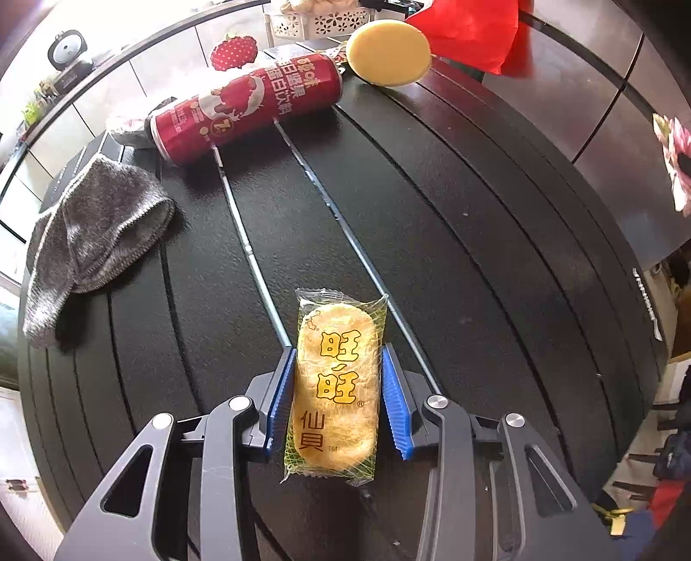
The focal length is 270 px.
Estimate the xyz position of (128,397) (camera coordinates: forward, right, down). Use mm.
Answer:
(125, -140, 72)

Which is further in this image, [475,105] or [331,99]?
[475,105]

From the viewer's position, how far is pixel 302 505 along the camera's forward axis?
106 millimetres

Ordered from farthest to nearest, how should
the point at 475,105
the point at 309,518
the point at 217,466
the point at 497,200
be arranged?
the point at 475,105 → the point at 497,200 → the point at 309,518 → the point at 217,466

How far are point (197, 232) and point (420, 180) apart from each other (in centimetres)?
16.6

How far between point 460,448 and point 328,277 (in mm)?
112

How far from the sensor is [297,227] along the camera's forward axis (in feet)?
0.538

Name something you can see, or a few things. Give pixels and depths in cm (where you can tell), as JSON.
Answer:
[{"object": "round yellow sponge", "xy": [389, 54]}, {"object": "rice cracker packet", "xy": [335, 384], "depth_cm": 11.4}, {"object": "black slatted table", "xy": [475, 259], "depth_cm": 15.3}, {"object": "red drink can", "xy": [248, 112], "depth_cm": 15.8}, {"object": "grey cloth", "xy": [95, 233]}]

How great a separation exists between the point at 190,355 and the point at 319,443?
0.295 ft

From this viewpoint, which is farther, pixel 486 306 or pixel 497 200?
pixel 497 200

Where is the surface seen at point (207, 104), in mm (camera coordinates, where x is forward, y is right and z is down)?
(144, -98, -139)

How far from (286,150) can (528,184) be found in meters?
0.213

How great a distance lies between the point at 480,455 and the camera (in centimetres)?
6.4

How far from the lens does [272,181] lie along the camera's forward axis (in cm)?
18.0

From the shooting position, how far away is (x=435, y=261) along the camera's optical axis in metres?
0.153

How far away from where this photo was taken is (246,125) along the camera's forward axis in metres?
0.165

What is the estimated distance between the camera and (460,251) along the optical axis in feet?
0.510

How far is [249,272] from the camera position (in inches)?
6.06
